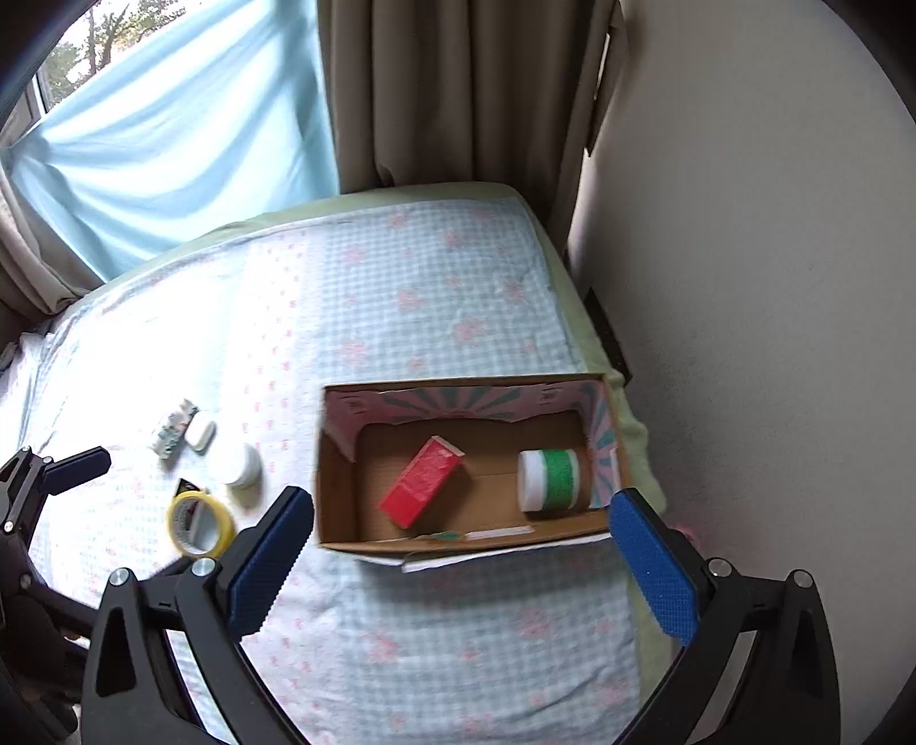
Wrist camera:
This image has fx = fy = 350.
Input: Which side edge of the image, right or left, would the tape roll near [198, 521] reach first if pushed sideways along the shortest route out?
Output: Left
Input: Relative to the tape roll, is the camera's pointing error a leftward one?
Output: No
